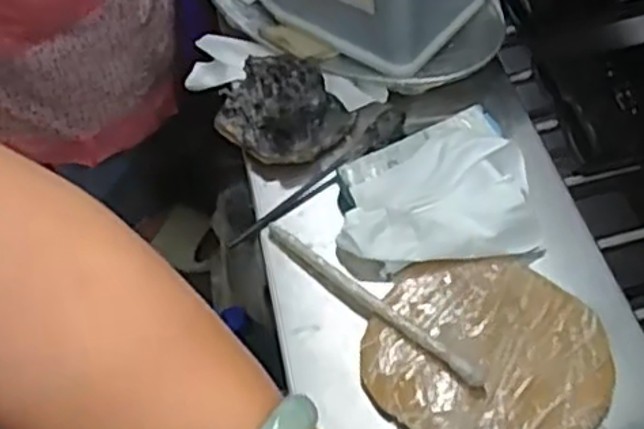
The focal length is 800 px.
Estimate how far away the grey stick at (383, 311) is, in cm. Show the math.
Opposite edges: (269, 232), (483, 389)
Real size ≈ 18.7 cm
Size in the image = sqrt((483 - 269)^2 + (389 - 232)^2) = 265 px
Distance from the camera = focal length * real size / size in the image = 800 * 18.7 / 265 = 56.5 cm
